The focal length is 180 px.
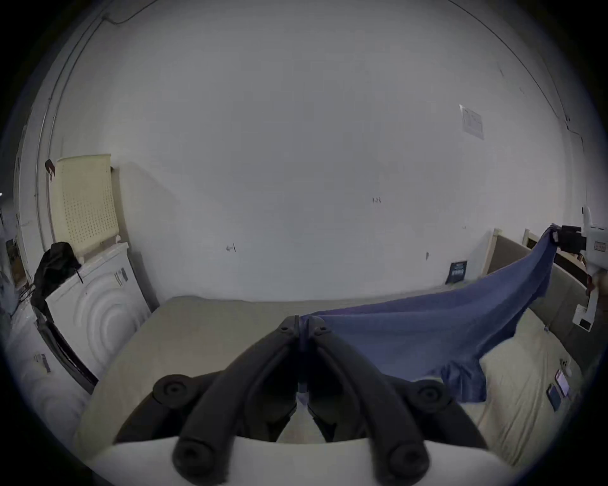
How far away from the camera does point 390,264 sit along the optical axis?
800 millimetres

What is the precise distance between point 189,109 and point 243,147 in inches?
13.35

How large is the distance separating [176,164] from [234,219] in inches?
14.94

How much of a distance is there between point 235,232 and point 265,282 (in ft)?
0.881

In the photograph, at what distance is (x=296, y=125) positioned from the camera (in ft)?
1.917

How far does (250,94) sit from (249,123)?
0.136 metres

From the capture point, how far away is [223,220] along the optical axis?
703 mm

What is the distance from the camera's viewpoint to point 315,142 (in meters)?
0.610

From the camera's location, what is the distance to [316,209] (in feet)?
2.304

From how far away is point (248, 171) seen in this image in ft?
2.102

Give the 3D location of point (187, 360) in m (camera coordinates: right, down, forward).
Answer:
(-0.401, 0.401, 0.442)

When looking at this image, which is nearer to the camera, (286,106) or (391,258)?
(286,106)

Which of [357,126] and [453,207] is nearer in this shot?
[357,126]

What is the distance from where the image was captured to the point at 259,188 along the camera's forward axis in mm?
666

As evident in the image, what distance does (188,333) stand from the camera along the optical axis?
1.860 feet

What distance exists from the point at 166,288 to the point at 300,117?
3.613 ft

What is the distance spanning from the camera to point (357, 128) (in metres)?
0.592

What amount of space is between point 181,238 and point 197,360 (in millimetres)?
550

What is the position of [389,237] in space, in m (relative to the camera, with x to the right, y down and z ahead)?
(0.387, -0.027, 0.755)

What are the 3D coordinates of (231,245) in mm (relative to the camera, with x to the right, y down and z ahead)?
(-319, 7, 743)

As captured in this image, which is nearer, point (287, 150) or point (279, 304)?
point (287, 150)
